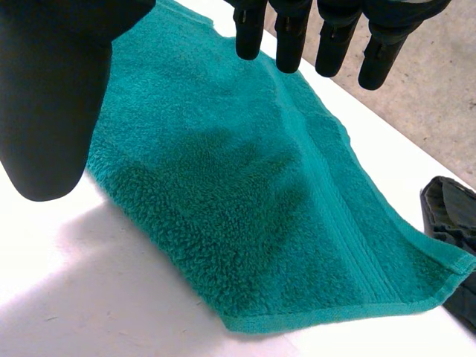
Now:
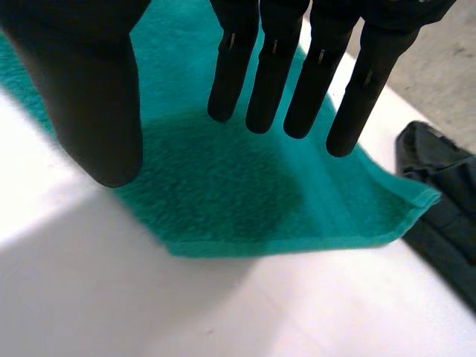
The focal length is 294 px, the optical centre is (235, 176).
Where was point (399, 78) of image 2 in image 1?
[416, 129]
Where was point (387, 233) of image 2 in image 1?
[427, 299]
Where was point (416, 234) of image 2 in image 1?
[458, 301]
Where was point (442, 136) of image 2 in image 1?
[468, 190]
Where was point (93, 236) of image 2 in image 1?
[153, 309]
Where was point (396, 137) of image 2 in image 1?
[421, 191]
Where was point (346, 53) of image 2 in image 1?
[364, 106]
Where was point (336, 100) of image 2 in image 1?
[360, 155]
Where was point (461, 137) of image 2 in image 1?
out of view
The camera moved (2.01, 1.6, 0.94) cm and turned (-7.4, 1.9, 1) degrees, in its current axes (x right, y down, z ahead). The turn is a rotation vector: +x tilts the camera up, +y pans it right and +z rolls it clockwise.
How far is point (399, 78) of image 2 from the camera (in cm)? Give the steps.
In image 1: (416, 129)
Lens distortion: small
Without the rotation = (416, 129) rotated by (7.4, -1.9, -1) degrees = (407, 87)
Parallax in y = 87 - 78 = 9 px, too small to triangulate
Depth ≈ 54.0 cm
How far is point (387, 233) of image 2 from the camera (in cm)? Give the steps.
In image 1: (427, 299)
Lens distortion: small
Without the rotation = (427, 299) rotated by (7.4, -1.9, -1) degrees = (407, 251)
Parallax in x = 407 - 387 = 20 px
Pixels from centre = 407 - 235 = 172 px
Depth = (focal length * move right - pixels from centre * move ahead) / parallax = (294 * 2.01 - 172 * 0.94) / 20 = (590.94 - 161.68) / 20 = 429.26 / 20 = 21.5 cm
